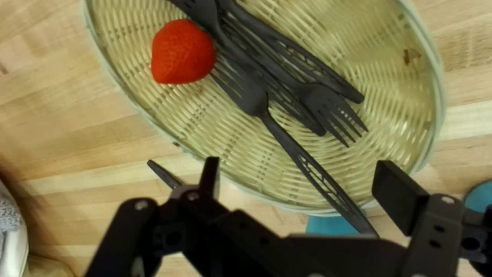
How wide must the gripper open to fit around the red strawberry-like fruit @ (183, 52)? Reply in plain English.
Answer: Somewhere near 4.4 cm.
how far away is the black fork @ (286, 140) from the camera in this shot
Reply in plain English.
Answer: That's 20.8 cm.
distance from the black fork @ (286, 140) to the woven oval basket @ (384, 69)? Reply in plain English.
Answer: Best guess: 8.2 cm.
